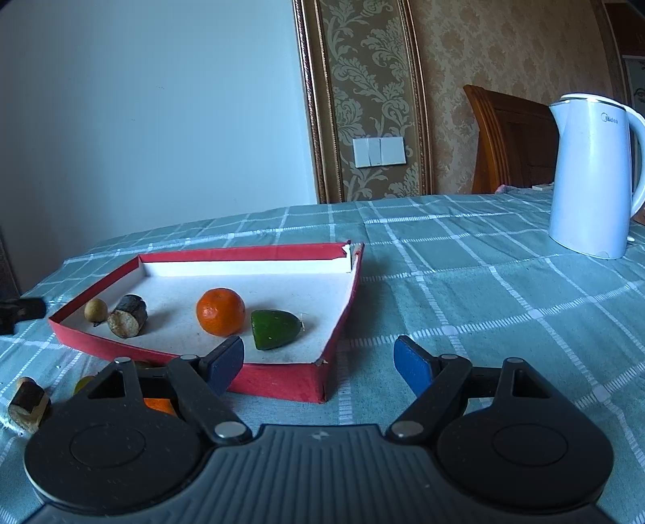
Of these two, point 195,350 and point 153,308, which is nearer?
point 195,350

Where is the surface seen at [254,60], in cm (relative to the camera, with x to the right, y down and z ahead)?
(-20.0, -64.0, 75.2)

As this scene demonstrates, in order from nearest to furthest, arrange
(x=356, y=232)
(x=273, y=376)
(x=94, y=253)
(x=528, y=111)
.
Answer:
(x=273, y=376)
(x=356, y=232)
(x=94, y=253)
(x=528, y=111)

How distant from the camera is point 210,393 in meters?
0.070

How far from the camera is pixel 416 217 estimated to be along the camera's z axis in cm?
51.3

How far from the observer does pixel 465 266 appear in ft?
1.069

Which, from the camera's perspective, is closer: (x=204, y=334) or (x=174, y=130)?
(x=204, y=334)

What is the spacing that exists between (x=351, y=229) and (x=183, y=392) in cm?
43.6

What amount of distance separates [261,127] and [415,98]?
51.2cm

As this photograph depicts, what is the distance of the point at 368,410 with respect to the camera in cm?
16.8

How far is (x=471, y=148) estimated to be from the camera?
102.6 cm

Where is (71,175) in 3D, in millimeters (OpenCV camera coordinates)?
(-827, -308, 714)

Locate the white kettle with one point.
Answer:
[588,177]

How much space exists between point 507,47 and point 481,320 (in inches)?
57.61

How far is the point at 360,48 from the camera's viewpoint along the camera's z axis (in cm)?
75.1

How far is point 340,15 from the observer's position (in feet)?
2.274

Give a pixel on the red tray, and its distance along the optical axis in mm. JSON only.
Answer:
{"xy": [281, 382], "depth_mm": 173}

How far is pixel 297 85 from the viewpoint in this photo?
81.4 centimetres

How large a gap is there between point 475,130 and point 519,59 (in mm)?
564
